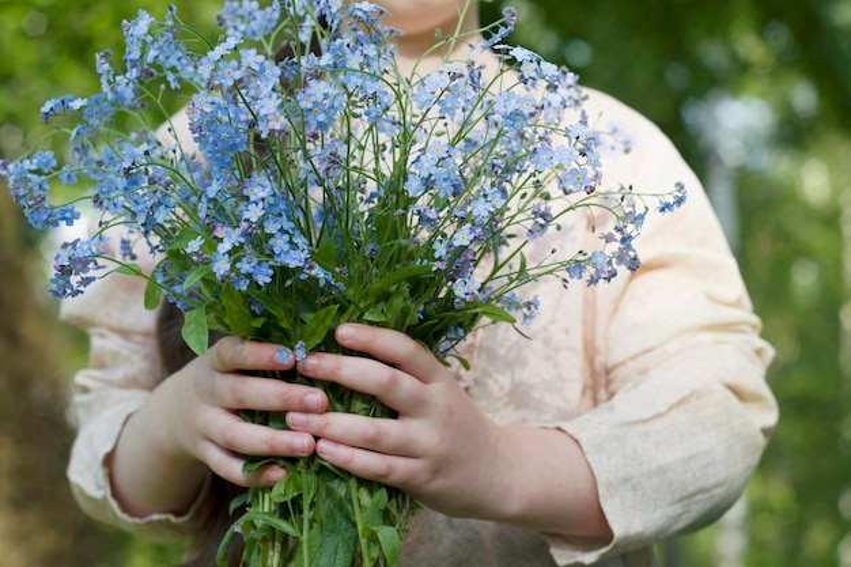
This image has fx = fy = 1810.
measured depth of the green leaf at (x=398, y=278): 112.3cm
